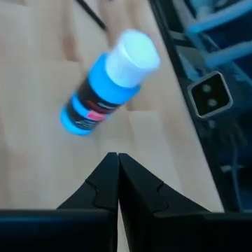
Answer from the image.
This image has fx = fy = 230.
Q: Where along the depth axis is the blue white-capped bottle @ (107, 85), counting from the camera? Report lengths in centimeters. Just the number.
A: 14.4
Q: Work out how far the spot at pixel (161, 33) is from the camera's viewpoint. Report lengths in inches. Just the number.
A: 13.1
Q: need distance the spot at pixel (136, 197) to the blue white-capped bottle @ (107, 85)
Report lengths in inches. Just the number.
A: 3.5
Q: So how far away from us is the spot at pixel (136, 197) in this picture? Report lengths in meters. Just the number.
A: 0.070
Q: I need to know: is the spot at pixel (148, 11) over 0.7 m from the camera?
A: no
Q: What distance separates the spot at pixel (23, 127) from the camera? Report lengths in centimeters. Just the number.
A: 17.8
